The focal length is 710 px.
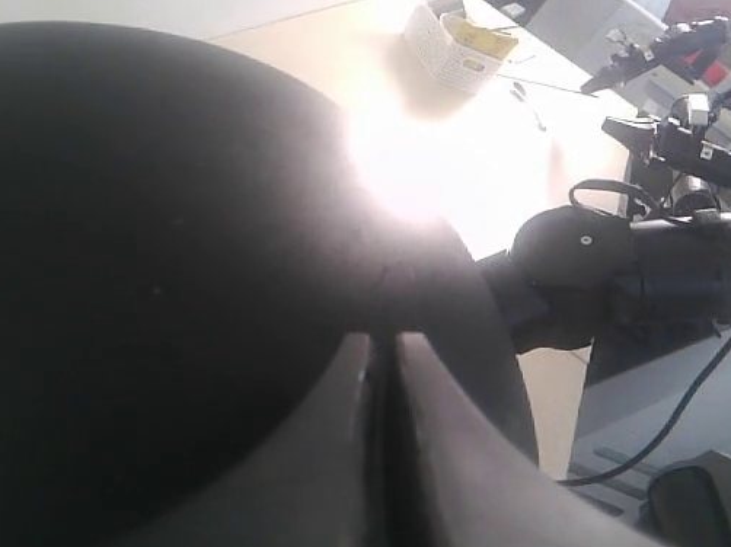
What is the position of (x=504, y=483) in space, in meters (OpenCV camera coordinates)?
(0.014, 0.021, 0.072)

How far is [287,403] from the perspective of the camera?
14.8 cm

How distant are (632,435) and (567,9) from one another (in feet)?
5.919

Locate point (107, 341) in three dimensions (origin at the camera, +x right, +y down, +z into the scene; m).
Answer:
(-0.049, 0.013, 0.141)

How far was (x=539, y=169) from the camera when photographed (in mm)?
1253

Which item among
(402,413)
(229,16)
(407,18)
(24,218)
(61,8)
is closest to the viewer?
(402,413)

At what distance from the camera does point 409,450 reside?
0.088 metres

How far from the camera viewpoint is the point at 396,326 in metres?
0.166

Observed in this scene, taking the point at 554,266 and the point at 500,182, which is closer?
the point at 554,266

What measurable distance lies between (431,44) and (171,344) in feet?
4.294

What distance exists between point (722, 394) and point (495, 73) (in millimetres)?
742

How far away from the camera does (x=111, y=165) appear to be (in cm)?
15.6

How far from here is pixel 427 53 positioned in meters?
1.372

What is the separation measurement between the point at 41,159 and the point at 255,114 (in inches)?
2.13

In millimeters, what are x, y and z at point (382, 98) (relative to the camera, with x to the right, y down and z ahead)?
(28, -294, 1185)

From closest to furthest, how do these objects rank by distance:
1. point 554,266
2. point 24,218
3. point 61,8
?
point 24,218
point 554,266
point 61,8

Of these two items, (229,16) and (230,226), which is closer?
(230,226)

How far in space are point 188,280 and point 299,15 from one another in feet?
3.929

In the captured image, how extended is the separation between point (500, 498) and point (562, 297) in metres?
0.402

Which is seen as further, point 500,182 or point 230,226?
point 500,182

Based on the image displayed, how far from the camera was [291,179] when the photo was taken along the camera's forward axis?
0.174m

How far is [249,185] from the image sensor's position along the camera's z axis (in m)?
0.167

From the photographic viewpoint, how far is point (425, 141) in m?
1.133
